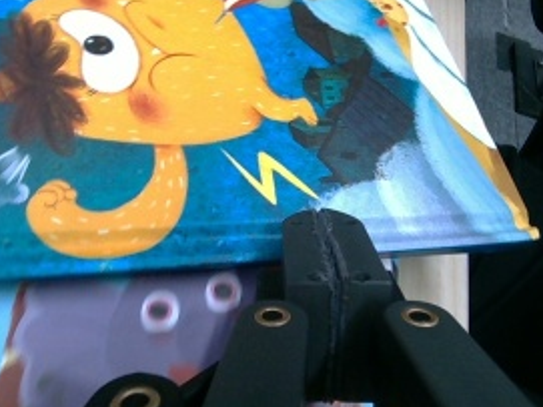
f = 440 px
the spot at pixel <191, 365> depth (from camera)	9 cm.
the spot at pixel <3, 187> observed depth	9 cm.
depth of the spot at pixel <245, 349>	6 cm.
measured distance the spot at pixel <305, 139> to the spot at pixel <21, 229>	8 cm.
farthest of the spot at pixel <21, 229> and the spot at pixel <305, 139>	The spot at pixel <305, 139>.
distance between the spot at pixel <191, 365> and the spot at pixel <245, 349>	3 cm.
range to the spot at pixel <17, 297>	9 cm.
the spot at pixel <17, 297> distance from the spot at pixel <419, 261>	13 cm.
